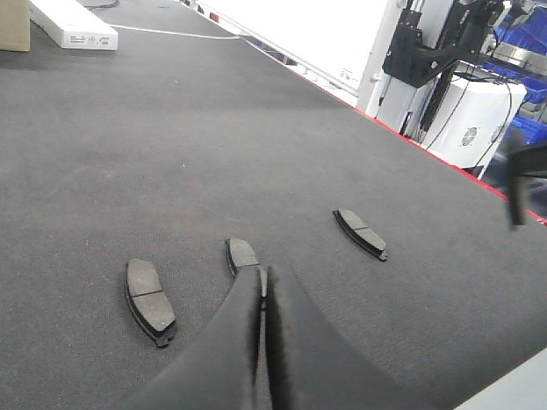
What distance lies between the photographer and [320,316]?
3.86 inches

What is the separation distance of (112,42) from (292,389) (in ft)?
3.936

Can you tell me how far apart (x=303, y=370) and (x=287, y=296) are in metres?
0.032

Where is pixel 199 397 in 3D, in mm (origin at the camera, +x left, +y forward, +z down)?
(11, 68, 29)

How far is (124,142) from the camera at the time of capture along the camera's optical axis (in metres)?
0.711

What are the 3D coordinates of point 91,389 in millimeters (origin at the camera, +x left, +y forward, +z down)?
(147, 357, 149)

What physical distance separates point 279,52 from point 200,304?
49.89 inches

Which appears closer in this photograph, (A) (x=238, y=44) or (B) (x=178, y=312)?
(B) (x=178, y=312)

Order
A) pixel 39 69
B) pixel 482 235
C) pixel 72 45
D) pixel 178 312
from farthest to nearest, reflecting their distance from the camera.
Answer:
pixel 72 45, pixel 39 69, pixel 482 235, pixel 178 312

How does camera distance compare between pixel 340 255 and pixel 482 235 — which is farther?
pixel 482 235

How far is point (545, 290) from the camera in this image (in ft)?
2.138

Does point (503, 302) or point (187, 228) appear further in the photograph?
point (503, 302)

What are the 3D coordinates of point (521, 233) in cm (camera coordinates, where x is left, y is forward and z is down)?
(-43.4, 77.4, 5.0)

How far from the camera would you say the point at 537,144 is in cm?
33.0

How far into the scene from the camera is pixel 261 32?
1.605 meters

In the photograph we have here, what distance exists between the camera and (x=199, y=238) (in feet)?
1.804

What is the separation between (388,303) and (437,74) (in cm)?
122.4

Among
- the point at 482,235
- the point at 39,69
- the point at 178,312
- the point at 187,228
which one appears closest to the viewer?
the point at 178,312

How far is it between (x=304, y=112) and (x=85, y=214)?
0.666 m

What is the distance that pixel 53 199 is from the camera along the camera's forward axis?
0.542m

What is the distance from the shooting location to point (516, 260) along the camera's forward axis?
2.308 feet

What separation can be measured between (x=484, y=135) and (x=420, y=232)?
1.421 m

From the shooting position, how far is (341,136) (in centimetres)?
98.7
